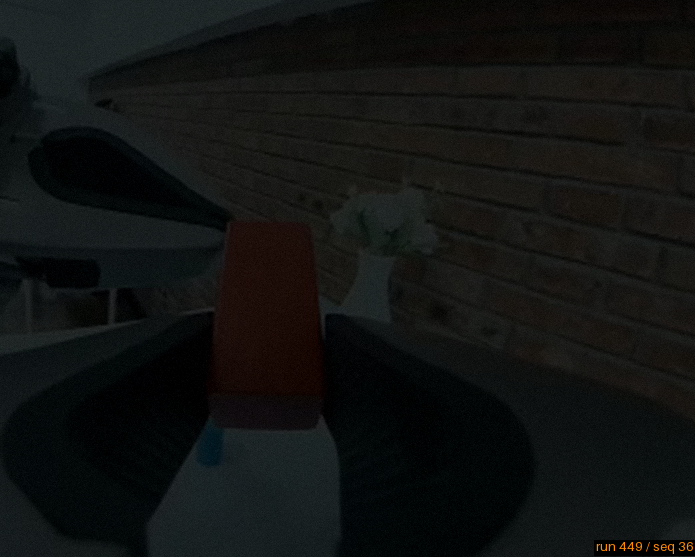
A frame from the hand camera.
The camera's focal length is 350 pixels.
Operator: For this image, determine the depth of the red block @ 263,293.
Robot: About 10.7 centimeters.
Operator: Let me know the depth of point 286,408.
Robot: It's about 10.5 centimeters away.
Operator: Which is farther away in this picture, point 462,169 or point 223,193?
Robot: Point 223,193 is deeper.
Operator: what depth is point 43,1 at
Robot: About 194.8 centimeters.
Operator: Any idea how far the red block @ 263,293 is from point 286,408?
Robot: Looks like 3.4 centimeters.
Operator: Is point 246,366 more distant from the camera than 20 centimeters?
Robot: no
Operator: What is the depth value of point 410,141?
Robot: I'd say 64.6 centimeters.
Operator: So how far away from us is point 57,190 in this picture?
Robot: Close to 9.9 centimeters.
